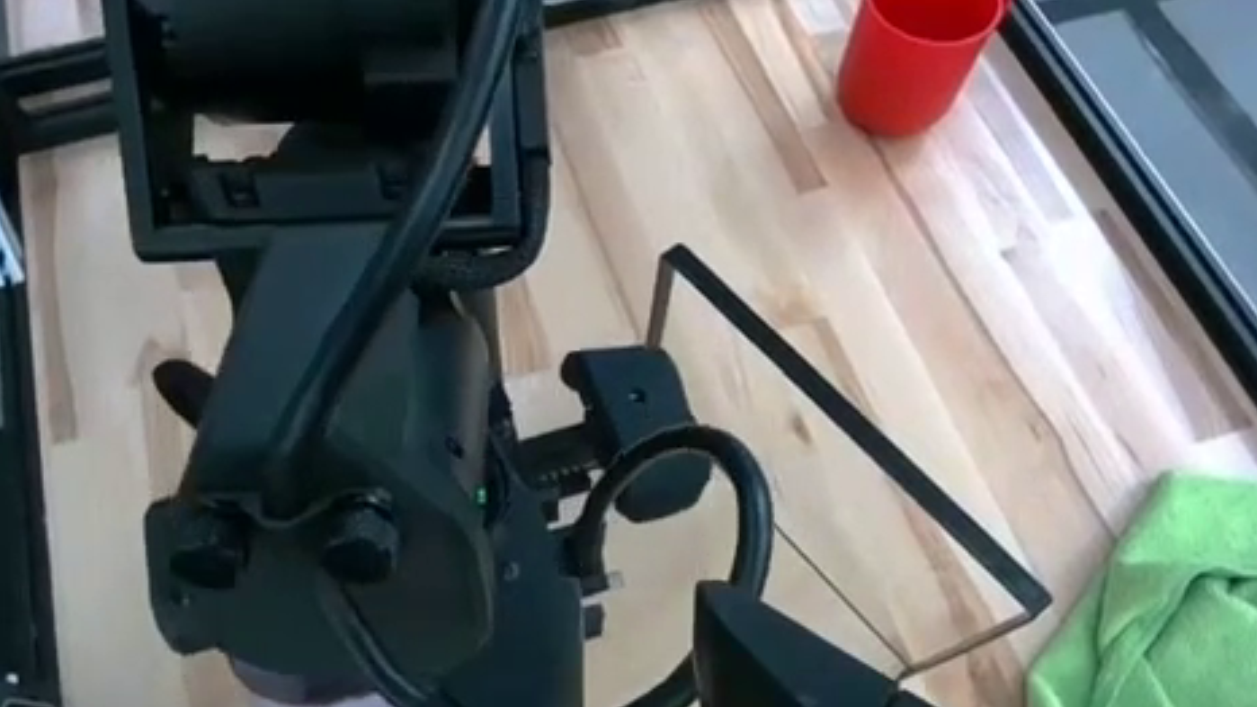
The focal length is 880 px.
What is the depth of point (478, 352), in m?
0.18
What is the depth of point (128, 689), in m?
0.48
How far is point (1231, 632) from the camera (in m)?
0.45
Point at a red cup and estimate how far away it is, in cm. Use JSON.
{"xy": [918, 41], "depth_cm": 53.9}
